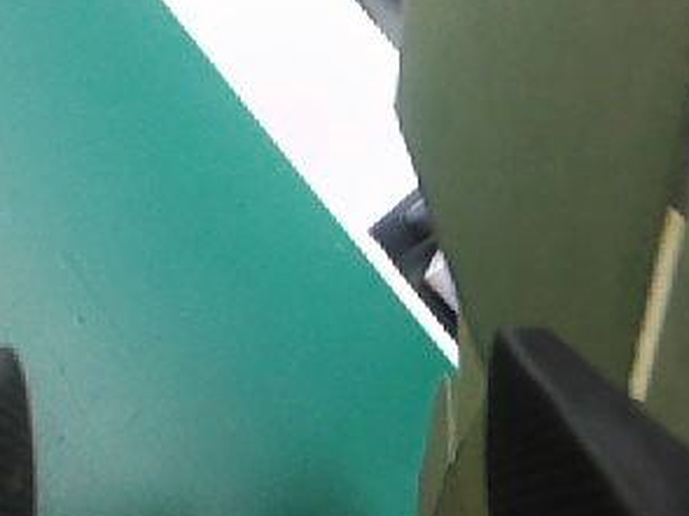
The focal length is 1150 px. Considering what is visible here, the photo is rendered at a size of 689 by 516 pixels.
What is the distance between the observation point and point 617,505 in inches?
3.48

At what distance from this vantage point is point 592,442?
0.095 m

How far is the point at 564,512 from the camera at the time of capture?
10.0cm

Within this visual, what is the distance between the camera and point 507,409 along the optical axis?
0.371ft
